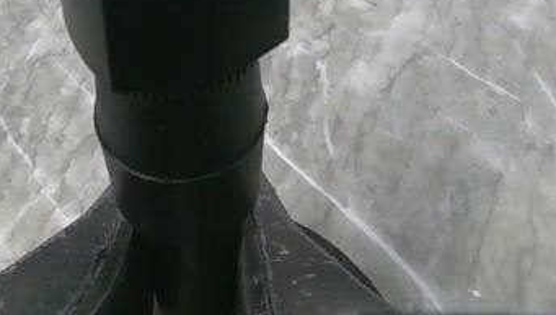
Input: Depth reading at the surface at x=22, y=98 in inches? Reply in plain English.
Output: The depth of the surface at x=22, y=98 is 11.1 inches.
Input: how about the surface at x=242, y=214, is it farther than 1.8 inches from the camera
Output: yes
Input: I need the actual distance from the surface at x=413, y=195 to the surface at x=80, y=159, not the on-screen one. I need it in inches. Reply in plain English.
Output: The distance separating the surface at x=413, y=195 and the surface at x=80, y=159 is roughly 4.8 inches.
